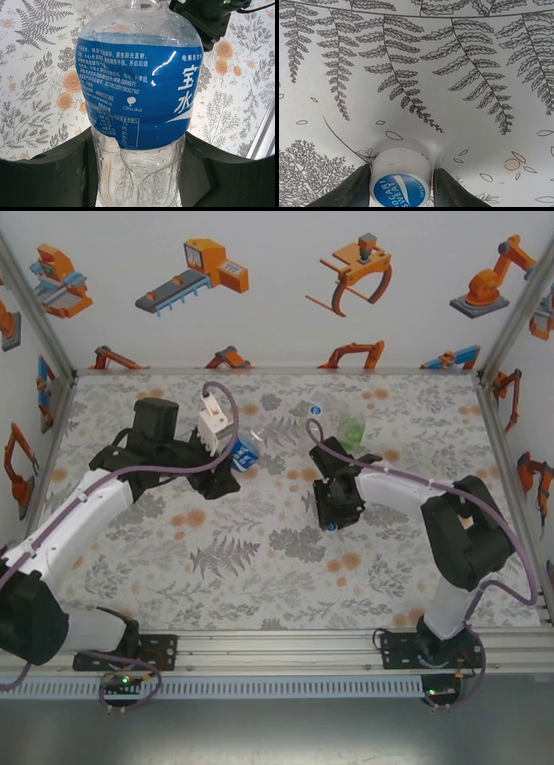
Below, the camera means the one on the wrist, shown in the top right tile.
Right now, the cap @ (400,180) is 2cm from the gripper tips.
